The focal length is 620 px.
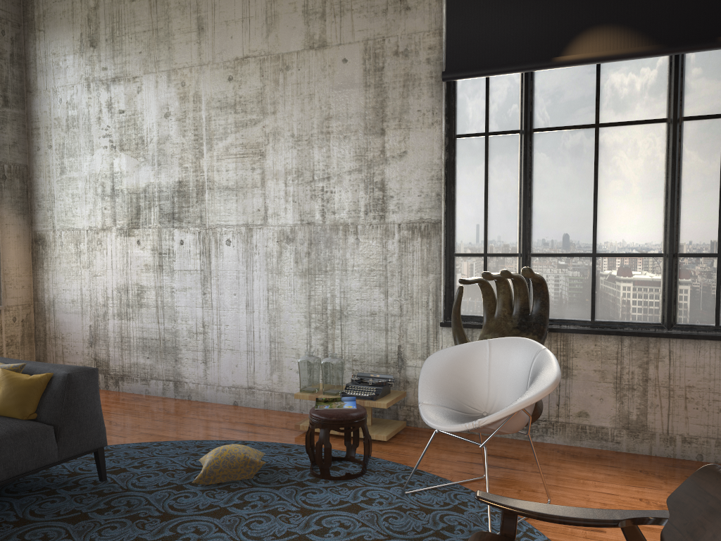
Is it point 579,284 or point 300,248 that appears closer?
point 579,284

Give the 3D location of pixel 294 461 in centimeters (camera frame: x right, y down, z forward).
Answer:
(-50, 131, 476)

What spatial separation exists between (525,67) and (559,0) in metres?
0.59

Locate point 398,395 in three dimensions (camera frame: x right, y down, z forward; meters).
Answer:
(0.33, 0.91, 5.41)

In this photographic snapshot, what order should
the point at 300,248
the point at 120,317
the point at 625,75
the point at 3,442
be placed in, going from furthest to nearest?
the point at 120,317 → the point at 300,248 → the point at 625,75 → the point at 3,442

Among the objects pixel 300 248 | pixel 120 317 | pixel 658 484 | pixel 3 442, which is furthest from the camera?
pixel 120 317

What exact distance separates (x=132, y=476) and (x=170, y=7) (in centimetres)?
478

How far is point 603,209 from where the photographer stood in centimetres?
503

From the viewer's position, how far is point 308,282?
606 cm

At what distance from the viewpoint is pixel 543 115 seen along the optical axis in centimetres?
517

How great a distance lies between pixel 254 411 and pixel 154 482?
198 centimetres

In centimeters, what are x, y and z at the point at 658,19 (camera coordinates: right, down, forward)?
(223, -203, 468)

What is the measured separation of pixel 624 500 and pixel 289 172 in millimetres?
4024

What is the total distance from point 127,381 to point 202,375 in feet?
3.52

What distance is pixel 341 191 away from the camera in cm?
585

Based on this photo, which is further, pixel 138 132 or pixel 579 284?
pixel 138 132

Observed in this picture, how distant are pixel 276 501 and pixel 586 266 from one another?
3.06m

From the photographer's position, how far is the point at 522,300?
4.78 metres

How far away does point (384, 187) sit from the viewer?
568 cm

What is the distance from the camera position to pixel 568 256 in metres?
5.16

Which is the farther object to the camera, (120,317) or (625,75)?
(120,317)

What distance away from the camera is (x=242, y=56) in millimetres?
6207

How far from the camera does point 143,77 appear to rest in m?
6.74
